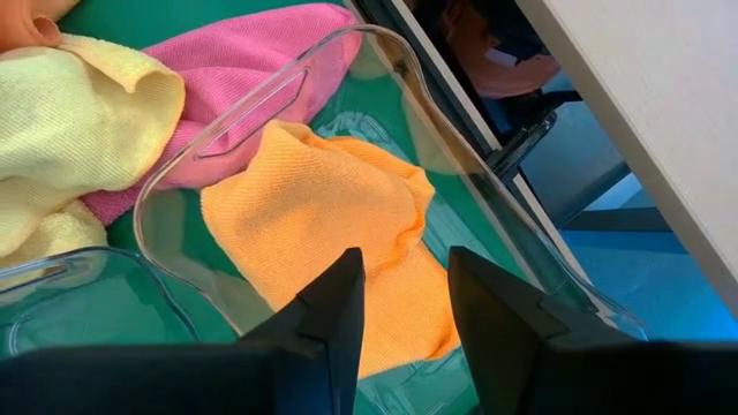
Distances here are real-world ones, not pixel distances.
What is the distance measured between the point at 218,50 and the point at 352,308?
0.868 ft

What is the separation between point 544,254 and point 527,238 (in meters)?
0.019

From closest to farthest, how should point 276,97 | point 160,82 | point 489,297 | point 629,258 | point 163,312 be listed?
point 489,297 → point 276,97 → point 160,82 → point 163,312 → point 629,258

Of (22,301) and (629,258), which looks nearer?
(22,301)

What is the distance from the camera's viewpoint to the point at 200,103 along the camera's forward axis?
25.8 cm

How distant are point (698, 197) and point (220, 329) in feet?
1.287

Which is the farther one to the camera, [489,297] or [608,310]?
[608,310]

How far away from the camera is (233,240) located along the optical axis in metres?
0.210

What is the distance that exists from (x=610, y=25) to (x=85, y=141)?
0.390 metres

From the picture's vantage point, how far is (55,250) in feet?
0.740

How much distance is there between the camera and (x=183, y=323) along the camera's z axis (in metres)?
0.278

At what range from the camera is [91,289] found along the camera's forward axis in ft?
0.898

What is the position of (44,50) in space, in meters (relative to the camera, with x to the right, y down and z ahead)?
(-0.202, -0.098, 0.231)

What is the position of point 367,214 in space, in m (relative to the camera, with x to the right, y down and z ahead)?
(0.000, 0.004, 0.228)

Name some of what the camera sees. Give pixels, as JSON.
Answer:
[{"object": "clear basket", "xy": [231, 121]}]

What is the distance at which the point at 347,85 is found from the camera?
30.0 centimetres

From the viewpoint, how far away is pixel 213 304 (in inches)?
10.92

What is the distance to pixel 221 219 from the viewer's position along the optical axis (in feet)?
0.685
